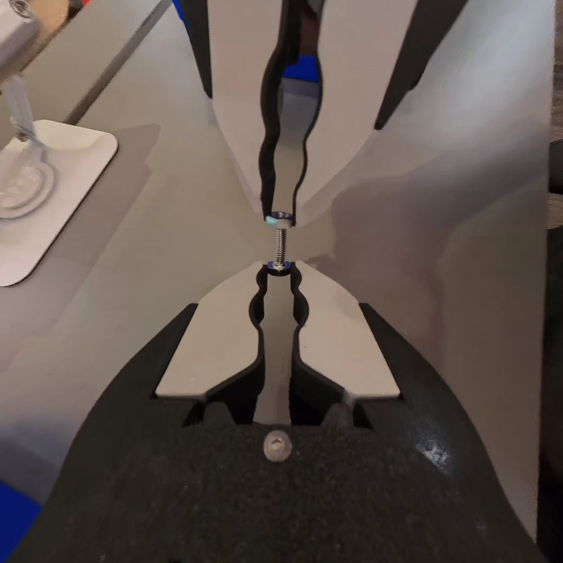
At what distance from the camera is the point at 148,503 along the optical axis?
4.1 centimetres

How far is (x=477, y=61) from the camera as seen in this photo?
29.5 cm

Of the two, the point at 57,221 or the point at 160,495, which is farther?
the point at 57,221

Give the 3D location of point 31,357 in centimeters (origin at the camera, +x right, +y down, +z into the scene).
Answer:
(-24.3, 7.4, 23.0)

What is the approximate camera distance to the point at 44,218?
0.28 metres

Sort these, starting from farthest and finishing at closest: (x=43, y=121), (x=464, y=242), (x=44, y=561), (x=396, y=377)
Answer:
1. (x=43, y=121)
2. (x=464, y=242)
3. (x=396, y=377)
4. (x=44, y=561)

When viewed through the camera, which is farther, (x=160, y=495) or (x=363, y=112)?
(x=363, y=112)

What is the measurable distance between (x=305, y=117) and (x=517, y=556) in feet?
1.18

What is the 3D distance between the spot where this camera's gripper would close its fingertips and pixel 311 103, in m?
0.27

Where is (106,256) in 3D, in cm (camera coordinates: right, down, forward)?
(-19.1, -2.7, 25.9)

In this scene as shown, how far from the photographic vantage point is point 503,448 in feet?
0.55

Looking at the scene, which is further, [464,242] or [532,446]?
[464,242]

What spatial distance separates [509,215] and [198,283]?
30.9 centimetres

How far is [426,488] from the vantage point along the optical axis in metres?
0.04

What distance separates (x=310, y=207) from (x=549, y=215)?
53.73 inches

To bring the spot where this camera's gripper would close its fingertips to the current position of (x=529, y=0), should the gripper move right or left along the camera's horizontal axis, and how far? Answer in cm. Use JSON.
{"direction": "right", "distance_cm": 33.8}

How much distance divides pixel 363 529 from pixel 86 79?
58.1cm

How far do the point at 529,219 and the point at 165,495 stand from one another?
326mm

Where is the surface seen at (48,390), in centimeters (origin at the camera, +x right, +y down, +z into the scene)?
(-21.5, 10.0, 21.7)

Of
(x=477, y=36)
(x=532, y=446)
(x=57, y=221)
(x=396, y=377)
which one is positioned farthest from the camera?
(x=477, y=36)

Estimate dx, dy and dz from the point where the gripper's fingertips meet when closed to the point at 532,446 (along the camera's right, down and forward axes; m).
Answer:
(0.179, 0.127, 0.024)

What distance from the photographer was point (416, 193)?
0.24m

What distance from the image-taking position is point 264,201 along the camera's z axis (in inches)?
4.60

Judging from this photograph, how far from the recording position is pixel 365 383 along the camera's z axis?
65 mm

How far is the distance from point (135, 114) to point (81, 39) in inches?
9.78

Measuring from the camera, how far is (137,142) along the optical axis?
31.2 centimetres

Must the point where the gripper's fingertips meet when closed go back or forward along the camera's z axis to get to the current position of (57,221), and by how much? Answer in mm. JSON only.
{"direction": "forward", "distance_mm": 134}
